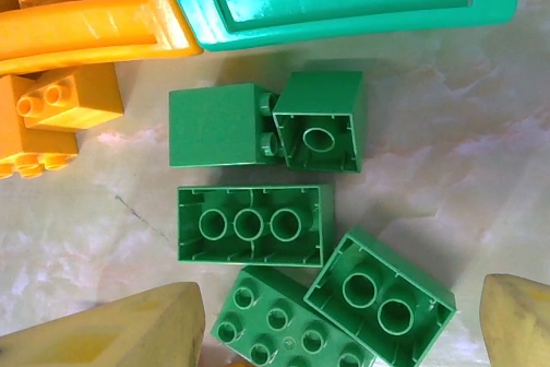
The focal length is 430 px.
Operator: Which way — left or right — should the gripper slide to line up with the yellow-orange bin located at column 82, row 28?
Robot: Left.
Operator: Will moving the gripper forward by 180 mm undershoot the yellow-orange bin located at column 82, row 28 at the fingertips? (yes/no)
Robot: No.
